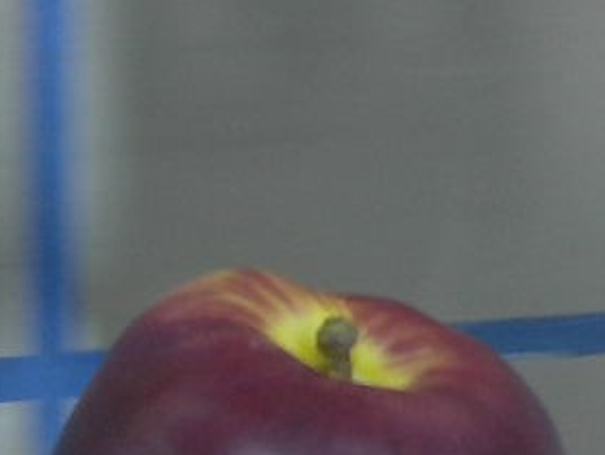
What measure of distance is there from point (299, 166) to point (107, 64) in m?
0.049

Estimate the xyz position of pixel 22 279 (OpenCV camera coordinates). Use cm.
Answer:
(-6.1, 1.2, 21.8)

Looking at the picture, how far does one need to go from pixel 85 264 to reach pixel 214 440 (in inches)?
4.20

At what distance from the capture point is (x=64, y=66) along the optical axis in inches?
8.41

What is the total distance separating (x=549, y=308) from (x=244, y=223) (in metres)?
0.077

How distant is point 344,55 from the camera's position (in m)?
0.228

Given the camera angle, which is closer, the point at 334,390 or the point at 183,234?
the point at 334,390

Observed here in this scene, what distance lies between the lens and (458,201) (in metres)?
0.239

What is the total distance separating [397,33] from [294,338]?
108mm

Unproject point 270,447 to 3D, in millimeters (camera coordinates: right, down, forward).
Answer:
(-4, 26, 121)

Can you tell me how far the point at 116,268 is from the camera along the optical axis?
0.223 metres

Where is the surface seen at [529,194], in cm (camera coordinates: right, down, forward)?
(5.3, -0.8, 24.3)

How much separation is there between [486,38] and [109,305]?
10.6 cm

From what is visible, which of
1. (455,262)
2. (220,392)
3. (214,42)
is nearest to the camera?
(220,392)

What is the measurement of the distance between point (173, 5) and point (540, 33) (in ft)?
0.283

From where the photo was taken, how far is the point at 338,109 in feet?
0.752

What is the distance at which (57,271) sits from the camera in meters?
0.220

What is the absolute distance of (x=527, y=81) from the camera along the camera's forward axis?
0.239 meters

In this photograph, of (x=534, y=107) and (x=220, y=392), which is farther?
(x=534, y=107)

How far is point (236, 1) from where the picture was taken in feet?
0.723

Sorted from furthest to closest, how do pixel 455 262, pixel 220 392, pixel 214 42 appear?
pixel 455 262, pixel 214 42, pixel 220 392

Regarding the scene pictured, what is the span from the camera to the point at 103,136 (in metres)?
0.218

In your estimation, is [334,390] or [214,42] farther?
[214,42]
